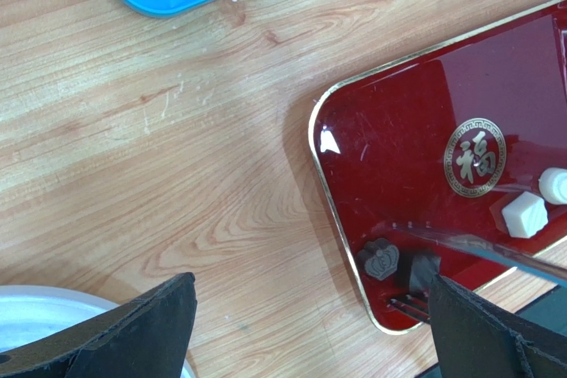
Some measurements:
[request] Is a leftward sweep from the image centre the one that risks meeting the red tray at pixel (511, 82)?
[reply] No.
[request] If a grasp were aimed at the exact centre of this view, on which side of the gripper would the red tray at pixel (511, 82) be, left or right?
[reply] Right.
